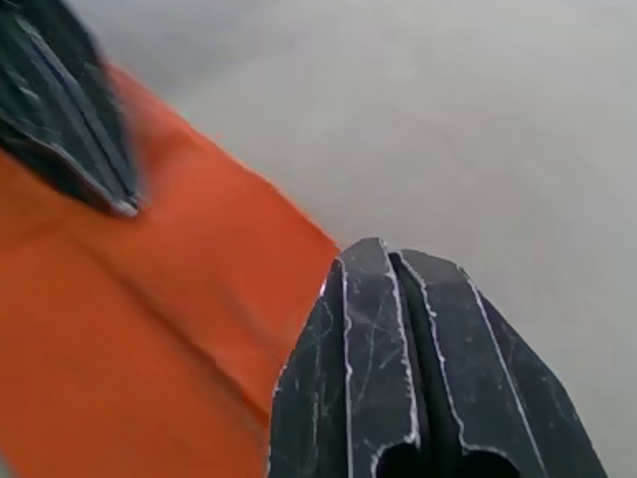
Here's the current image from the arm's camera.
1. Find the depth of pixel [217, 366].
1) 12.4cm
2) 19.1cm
1)
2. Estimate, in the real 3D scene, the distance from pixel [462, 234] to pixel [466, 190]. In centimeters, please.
1.5cm.
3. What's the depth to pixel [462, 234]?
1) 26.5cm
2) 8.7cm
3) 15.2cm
3)
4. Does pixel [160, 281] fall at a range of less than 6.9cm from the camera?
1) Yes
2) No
2)
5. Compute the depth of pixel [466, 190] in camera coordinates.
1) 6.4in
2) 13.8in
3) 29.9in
1)
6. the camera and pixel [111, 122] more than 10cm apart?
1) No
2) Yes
2)
